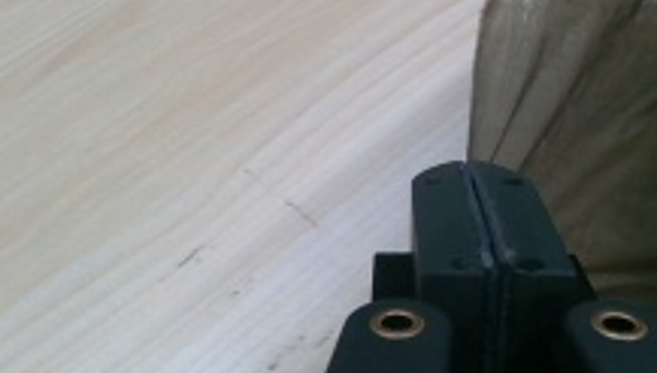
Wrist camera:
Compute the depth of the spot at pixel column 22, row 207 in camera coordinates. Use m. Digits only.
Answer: 0.30
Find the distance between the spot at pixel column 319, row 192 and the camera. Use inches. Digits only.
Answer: 11
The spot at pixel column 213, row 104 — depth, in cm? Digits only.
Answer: 32
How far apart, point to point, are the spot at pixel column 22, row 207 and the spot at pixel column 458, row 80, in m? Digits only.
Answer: 0.20
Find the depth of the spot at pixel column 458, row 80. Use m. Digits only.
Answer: 0.31
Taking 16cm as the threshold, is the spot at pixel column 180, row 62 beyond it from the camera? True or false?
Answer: true
